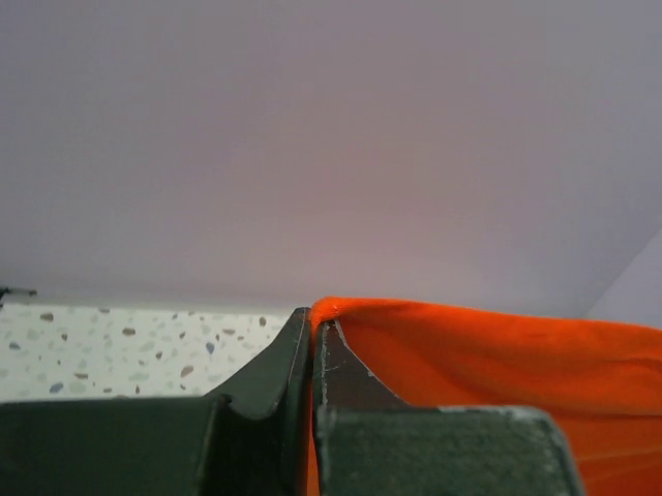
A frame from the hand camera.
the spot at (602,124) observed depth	646 millimetres
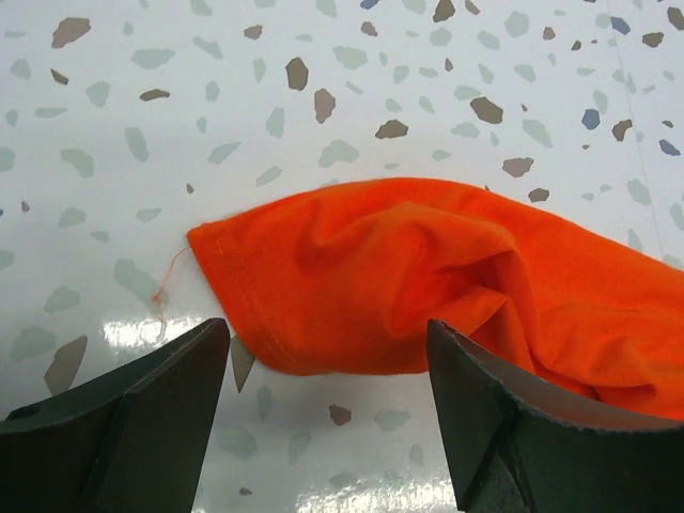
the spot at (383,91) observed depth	235 millimetres
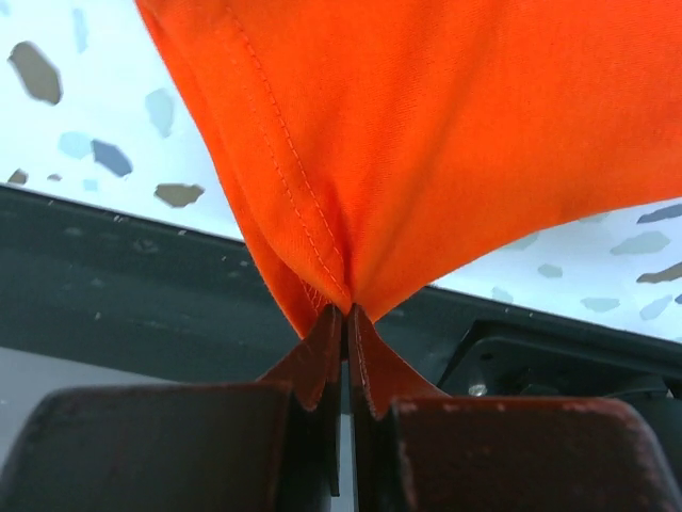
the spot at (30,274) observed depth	193 millimetres
